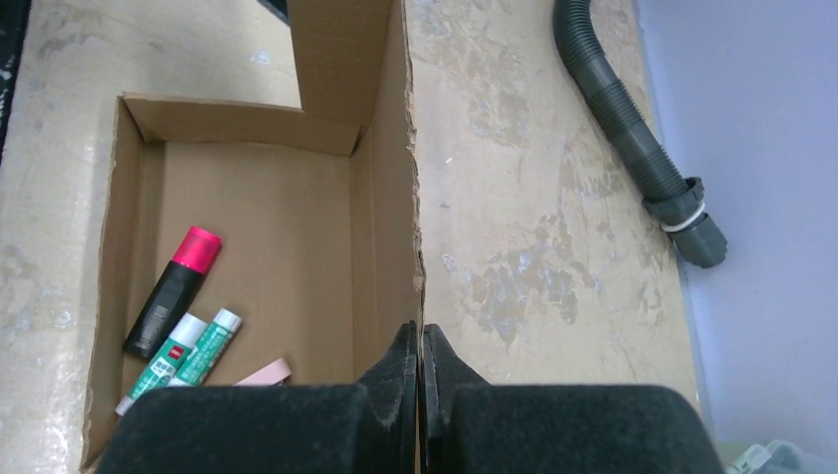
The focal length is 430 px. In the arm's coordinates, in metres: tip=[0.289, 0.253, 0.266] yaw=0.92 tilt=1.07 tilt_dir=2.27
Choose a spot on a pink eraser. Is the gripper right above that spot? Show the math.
Pink eraser: at (275, 372)
Going straight down, the gripper lands at: (318, 329)
Gap right in the image ≈ -0.033 m
Gap up in the image ≈ -0.034 m
Image right, in the arm's axes = (cos(yaw), sin(yaw)) = (cos(0.92), sin(0.92)) = (0.606, 0.796)
Image up, in the arm's axes = (-sin(yaw), cos(yaw)) = (-0.796, 0.606)
Move = gap right · image right + gap up · image up = -0.033 · (0.606, 0.796) + (-0.034) · (-0.796, 0.606) = (0.007, -0.047) m
Target = tip + move = (0.289, 0.253) + (0.007, -0.047) = (0.296, 0.206) m
Length of the move = √(0.007² + (-0.047)²) = 0.048 m
Lined up (within 0.02 m)? 0.048 ≥ 0.02, so no
